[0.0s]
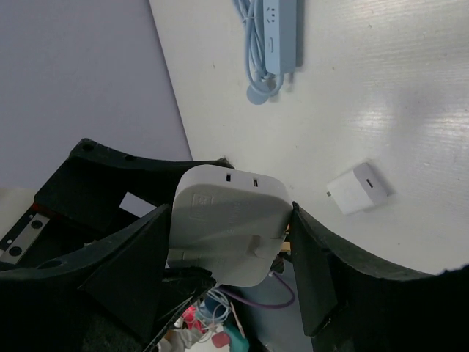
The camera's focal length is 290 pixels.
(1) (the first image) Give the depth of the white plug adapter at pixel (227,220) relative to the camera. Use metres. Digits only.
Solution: 0.133
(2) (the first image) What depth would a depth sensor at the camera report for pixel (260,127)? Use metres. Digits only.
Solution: 0.525
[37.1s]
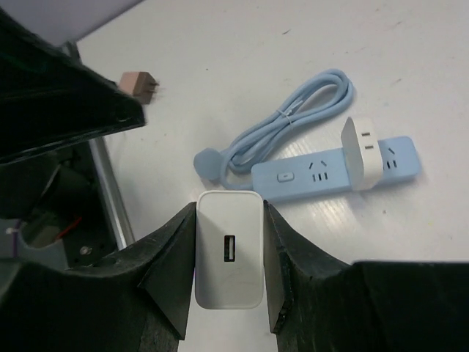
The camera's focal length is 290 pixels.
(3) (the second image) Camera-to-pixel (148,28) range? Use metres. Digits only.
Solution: 0.479
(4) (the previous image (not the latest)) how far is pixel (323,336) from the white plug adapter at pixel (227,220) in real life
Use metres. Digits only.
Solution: 0.062
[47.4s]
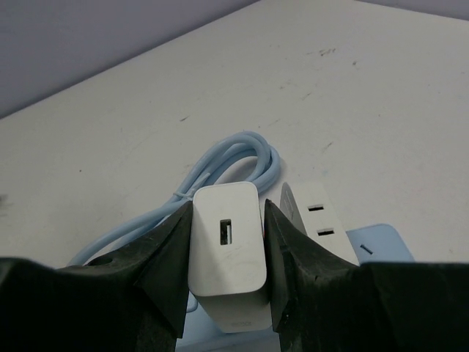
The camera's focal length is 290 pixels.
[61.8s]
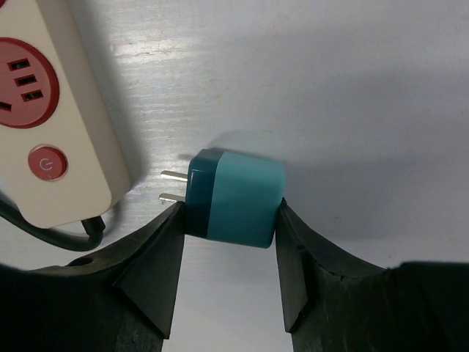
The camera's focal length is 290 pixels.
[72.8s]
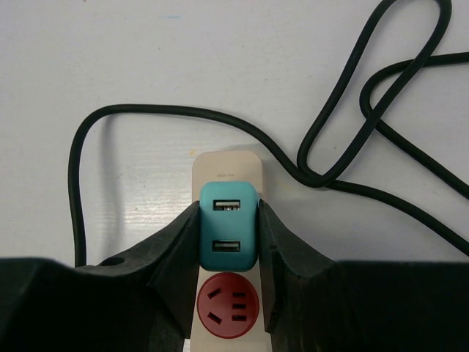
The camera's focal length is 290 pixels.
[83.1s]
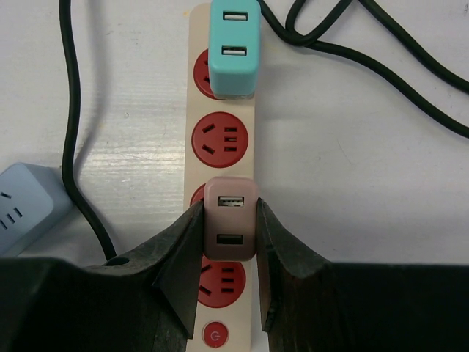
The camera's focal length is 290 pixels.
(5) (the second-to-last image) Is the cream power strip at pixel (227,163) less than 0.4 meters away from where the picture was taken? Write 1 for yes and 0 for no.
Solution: 1
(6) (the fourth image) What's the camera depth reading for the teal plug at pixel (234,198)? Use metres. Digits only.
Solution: 0.135
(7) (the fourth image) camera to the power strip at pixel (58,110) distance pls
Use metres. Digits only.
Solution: 0.124
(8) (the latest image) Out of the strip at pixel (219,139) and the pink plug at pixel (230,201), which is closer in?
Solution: pink plug
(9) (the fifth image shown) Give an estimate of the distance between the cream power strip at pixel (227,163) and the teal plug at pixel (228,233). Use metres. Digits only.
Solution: 0.059
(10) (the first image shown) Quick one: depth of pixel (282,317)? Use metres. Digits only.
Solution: 0.766
